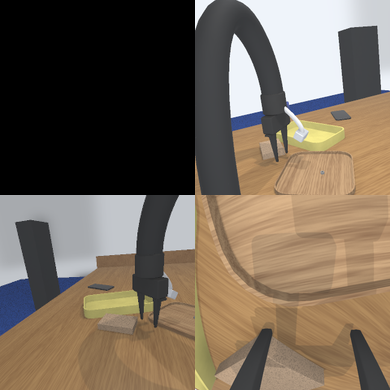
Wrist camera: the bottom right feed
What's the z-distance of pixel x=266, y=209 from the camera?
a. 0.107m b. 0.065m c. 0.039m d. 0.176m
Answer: b.
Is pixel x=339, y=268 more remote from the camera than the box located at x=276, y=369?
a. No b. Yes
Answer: a.
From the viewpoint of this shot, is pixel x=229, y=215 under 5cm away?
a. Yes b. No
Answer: b.
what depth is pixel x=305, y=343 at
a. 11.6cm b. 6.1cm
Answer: a.
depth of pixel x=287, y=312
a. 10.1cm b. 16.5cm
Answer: a.
